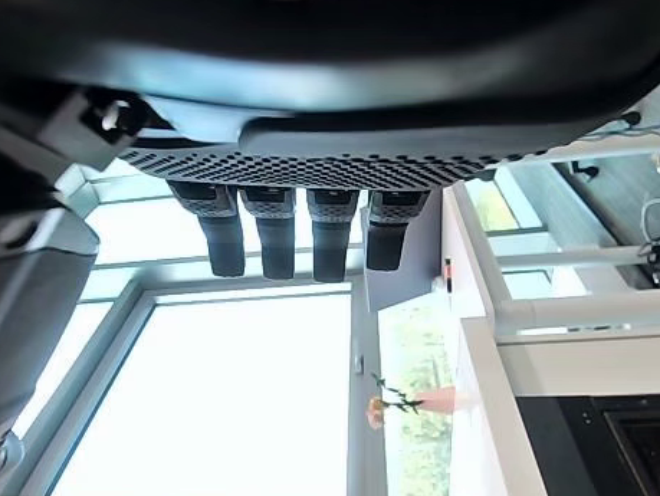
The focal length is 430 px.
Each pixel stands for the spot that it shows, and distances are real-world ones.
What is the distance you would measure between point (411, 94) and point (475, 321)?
1.979 ft

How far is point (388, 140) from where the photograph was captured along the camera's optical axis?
0.062 meters

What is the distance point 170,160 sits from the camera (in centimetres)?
8.2

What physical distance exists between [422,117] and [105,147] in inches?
1.79

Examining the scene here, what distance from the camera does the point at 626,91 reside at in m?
0.056

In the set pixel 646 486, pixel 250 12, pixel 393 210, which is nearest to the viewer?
pixel 250 12

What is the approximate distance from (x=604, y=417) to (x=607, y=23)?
2.132ft

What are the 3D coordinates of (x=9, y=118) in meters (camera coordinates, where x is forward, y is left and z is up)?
(0.053, 0.040, 0.016)

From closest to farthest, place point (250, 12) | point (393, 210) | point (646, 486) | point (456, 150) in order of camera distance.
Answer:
point (250, 12)
point (456, 150)
point (393, 210)
point (646, 486)

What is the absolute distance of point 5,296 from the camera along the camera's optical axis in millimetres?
62

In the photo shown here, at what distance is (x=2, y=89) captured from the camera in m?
0.051

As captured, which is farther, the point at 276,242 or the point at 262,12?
the point at 276,242

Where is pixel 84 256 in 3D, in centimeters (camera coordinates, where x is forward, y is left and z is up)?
(7.6, 4.3, -0.2)

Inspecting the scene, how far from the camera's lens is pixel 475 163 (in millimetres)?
74

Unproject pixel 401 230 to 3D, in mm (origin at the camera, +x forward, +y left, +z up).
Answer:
(176, -29, 7)

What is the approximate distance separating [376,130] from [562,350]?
0.680 metres

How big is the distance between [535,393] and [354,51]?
63.5 centimetres

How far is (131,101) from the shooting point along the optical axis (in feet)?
0.193

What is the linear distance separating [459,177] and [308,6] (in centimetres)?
5.0

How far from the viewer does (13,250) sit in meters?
0.061

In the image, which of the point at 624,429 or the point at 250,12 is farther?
the point at 624,429

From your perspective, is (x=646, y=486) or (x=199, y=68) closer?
(x=199, y=68)

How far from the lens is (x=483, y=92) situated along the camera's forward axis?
0.177 feet
